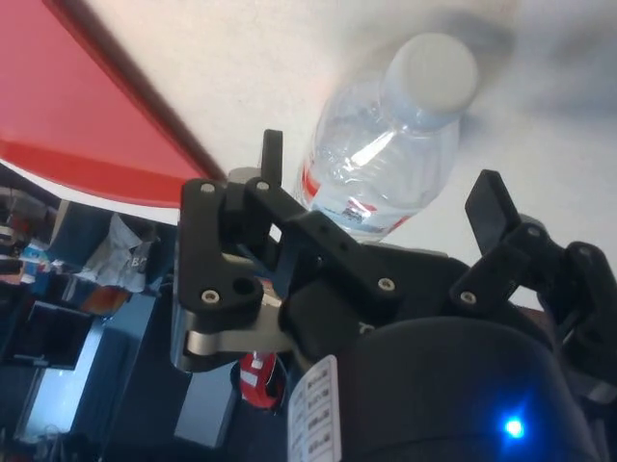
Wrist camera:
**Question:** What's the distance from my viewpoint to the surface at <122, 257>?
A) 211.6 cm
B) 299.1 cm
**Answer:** A

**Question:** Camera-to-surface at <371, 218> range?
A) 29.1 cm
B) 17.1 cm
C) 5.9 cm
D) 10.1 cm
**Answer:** A

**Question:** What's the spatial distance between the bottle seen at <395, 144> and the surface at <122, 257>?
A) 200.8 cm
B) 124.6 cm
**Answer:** A

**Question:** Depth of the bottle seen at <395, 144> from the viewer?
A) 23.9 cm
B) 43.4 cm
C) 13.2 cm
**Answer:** A

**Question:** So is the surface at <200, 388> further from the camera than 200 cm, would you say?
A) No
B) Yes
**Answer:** B

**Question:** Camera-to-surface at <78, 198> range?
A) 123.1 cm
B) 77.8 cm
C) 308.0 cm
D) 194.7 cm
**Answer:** B

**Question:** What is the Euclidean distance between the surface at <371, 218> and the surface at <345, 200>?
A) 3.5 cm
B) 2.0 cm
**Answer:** B

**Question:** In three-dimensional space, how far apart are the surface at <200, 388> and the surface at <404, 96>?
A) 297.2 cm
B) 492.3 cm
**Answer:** B

